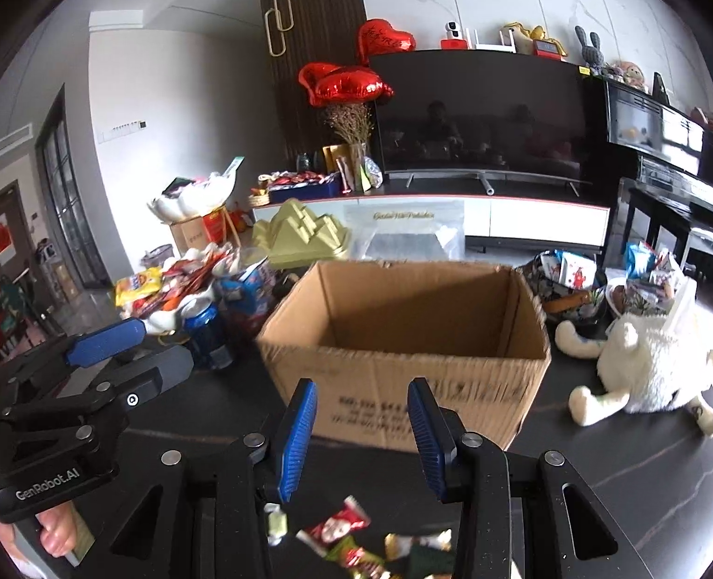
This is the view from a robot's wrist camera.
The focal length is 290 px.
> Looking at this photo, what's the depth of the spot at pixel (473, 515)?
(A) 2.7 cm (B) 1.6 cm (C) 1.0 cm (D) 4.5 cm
D
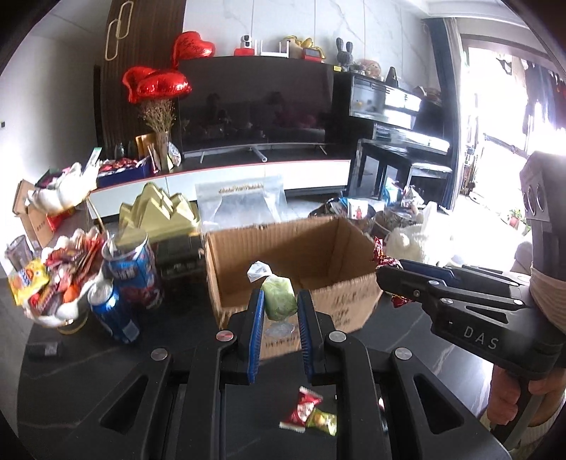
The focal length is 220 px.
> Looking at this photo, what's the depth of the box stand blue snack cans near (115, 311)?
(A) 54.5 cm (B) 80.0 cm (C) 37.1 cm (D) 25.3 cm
D
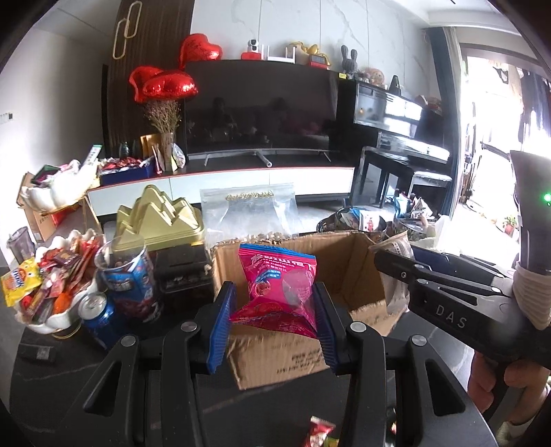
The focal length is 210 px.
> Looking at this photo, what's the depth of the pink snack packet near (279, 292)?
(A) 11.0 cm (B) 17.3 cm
A
